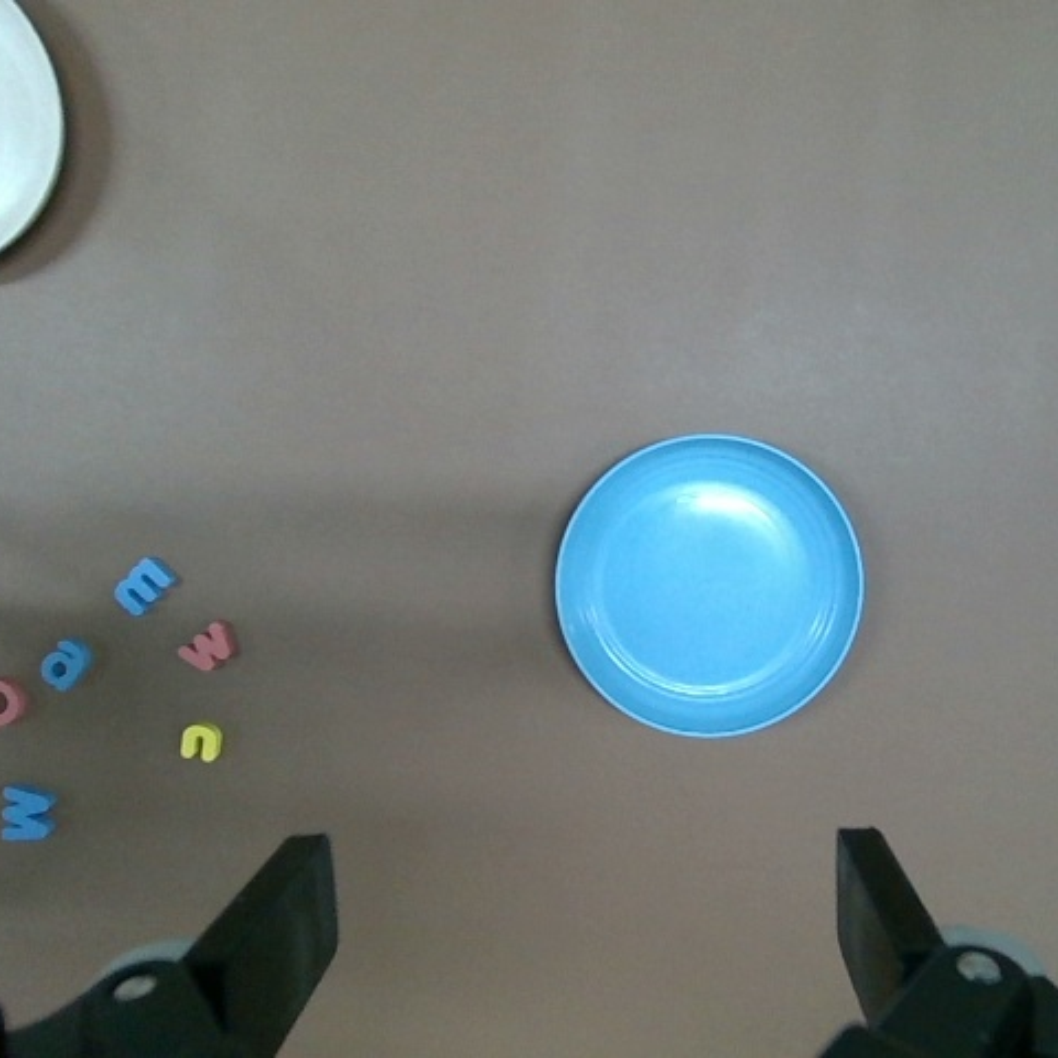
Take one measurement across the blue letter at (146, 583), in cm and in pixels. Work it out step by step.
True size ~ 4.1 cm
Edge pixels: (123, 606), (166, 564)
Size in the image = sqrt((166 - 123)**2 + (606 - 564)**2) = 60 px
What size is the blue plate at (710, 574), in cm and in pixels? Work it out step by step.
True size ~ 19.8 cm
Edge pixels: (556, 585), (862, 585)
Size in the image = 862 - 556 = 306 px
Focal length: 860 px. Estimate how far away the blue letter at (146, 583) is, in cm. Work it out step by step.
Distance from the camera = focal length * true size / size in the image = 860 * 4.1 / 60 = 58.8 cm
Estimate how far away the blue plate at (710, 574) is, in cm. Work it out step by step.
Distance from the camera = focal length * true size / size in the image = 860 * 19.8 / 306 = 55.6 cm
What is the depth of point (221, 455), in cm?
56.7
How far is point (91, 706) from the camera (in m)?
0.586
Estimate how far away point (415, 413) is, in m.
0.564
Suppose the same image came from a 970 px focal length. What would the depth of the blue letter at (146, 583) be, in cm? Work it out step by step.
Distance from the camera = focal length * true size / size in the image = 970 * 4.1 / 60 = 66.3 cm
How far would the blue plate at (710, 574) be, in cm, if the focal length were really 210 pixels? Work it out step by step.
Distance from the camera = focal length * true size / size in the image = 210 * 19.8 / 306 = 13.6 cm
